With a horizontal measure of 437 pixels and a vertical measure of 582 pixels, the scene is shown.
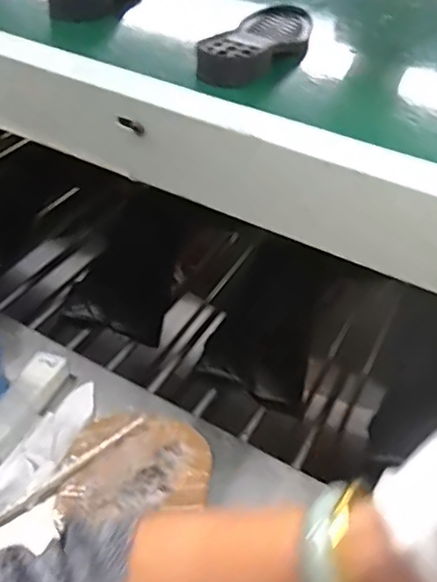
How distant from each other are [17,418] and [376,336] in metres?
0.666

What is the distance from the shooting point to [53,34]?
0.619 m

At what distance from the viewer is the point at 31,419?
635 millimetres

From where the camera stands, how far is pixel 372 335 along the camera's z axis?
1.059 meters

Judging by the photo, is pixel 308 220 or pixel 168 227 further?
pixel 168 227

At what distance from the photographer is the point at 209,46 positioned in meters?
0.507

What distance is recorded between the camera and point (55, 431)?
0.609m

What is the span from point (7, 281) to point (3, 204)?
141 millimetres

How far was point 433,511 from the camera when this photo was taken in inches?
9.60

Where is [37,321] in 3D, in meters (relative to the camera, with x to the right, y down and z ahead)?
(-0.251, 0.042, 0.806)

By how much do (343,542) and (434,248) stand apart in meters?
0.215

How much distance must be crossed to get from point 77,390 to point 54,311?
16.9cm

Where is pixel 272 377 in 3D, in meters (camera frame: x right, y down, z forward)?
(0.077, 0.123, 0.830)

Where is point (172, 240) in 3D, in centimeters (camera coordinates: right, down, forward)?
(-6.4, -7.0, 79.8)

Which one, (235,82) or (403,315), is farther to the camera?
(403,315)

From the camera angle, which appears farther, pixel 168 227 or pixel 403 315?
pixel 403 315

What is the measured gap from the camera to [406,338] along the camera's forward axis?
3.443 feet

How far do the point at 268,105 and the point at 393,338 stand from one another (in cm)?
63.3

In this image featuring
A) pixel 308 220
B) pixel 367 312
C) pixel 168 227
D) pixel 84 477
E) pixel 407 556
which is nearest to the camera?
pixel 407 556

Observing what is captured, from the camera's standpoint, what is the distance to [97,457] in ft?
1.953

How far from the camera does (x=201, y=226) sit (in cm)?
81.8

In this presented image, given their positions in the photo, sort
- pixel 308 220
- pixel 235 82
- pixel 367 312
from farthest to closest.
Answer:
pixel 367 312, pixel 235 82, pixel 308 220

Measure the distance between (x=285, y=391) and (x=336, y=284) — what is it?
0.557 feet
